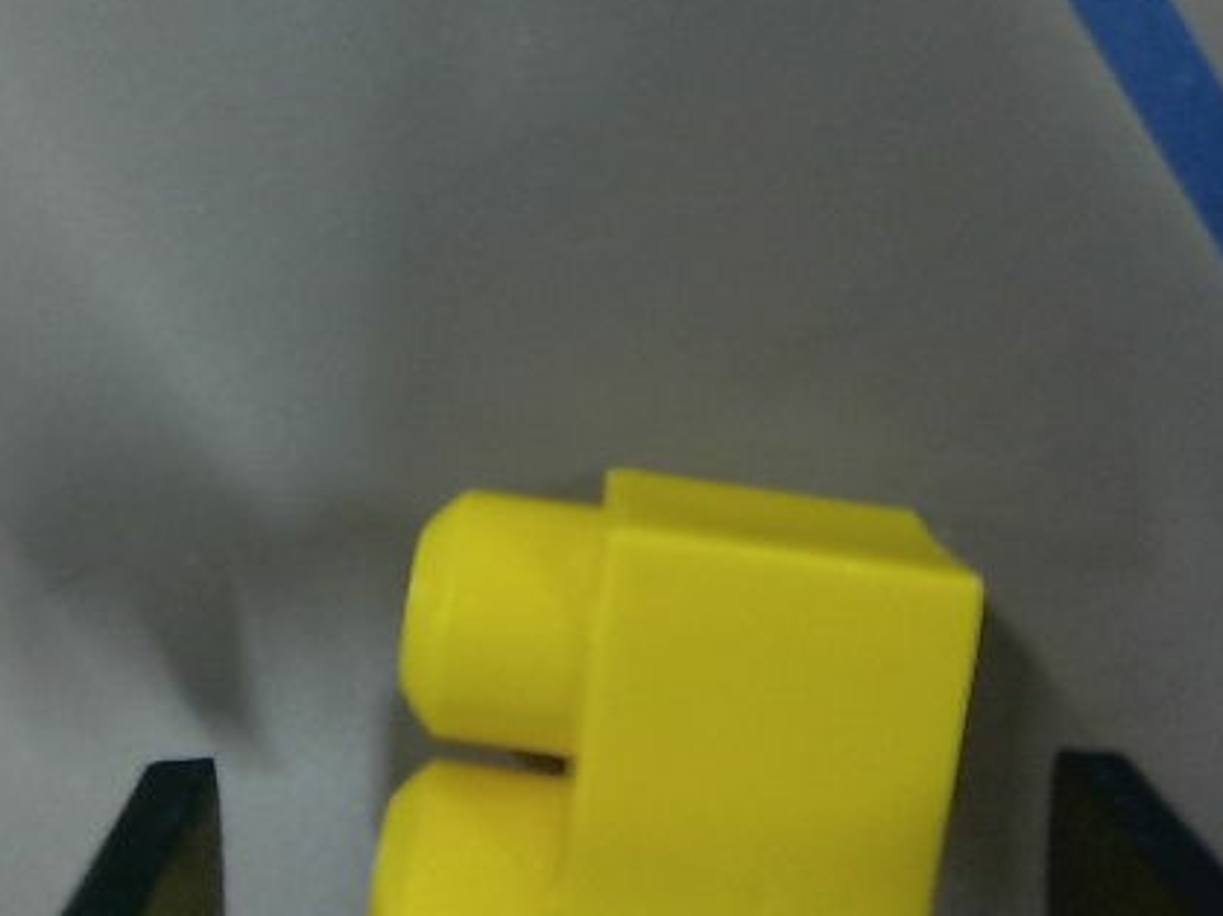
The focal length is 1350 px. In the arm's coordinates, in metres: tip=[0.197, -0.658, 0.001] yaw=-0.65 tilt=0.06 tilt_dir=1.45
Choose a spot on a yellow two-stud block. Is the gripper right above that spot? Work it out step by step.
Yellow two-stud block: at (768, 727)
Going straight down, the gripper lands at: (642, 774)
Gap right in the picture ≈ 0.011 m
Gap up in the picture ≈ 0.018 m
Picture right, in the arm's axes = (cos(yaw), sin(yaw)) = (cos(-0.65), sin(-0.65)) = (0.796, -0.605)
Picture up, in the arm's axes = (-sin(yaw), cos(yaw)) = (0.605, 0.796)
Move = gap right × picture right + gap up × picture up = 0.011 × (0.796, -0.605) + 0.018 × (0.605, 0.796) = (0.020, 0.008) m
Goal = tip + move = (0.197, -0.658) + (0.020, 0.008) = (0.217, -0.650) m
Distance to move = √(0.020² + 0.008²) = 0.022 m
Lined up (within 0.02 m)? 0.022 ≥ 0.02, so no
